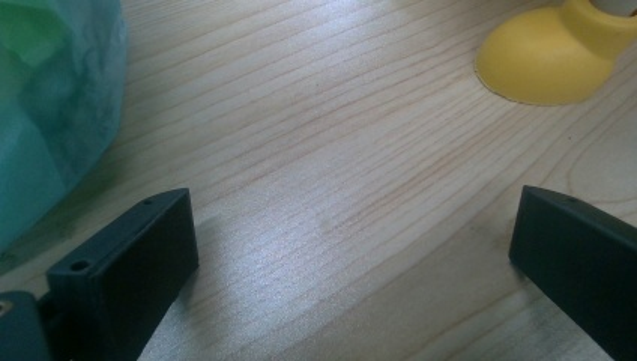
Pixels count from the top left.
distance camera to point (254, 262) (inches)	4.0
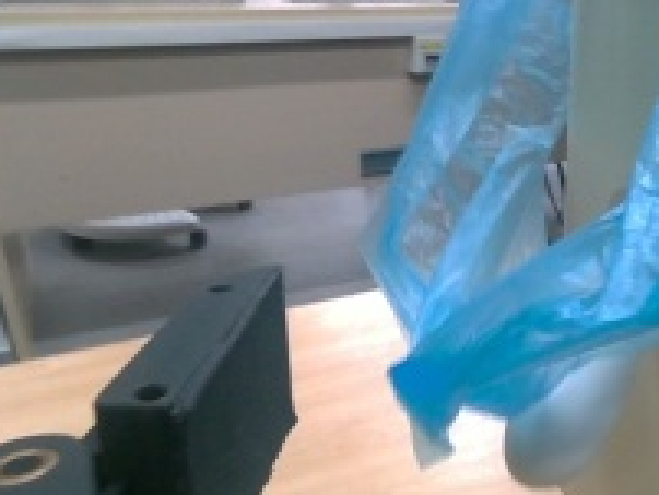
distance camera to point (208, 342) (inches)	3.3
